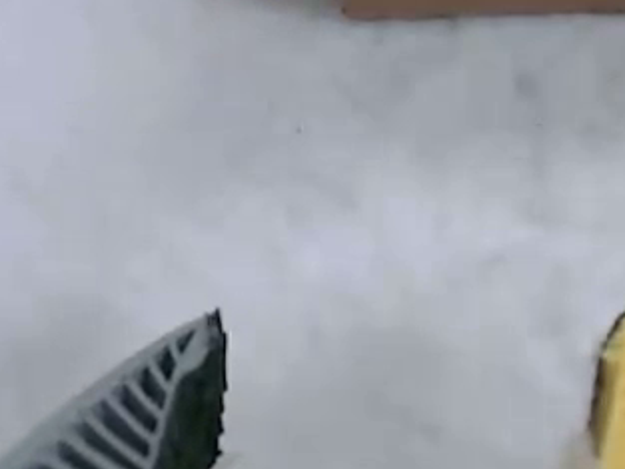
The camera is separated from the spot at pixel [386, 194] by 17 cm.
The camera's distance to the spot at pixel [216, 162] is greater than its distance to the spot at pixel [174, 448] by 8 cm.
The depth of the spot at pixel [46, 458] is 9 cm.
From where the picture was taken, the spot at pixel [314, 140] is about 18 cm away.
Seen from the camera, the spot at pixel [488, 44] lies at a depth of 18 cm.
Relative to the camera, the spot at pixel [348, 234] sits at a depth of 17 cm.
Measured in 3D, the distance from the spot at pixel [314, 140] to the spot at pixel [216, 162] is 2 cm.
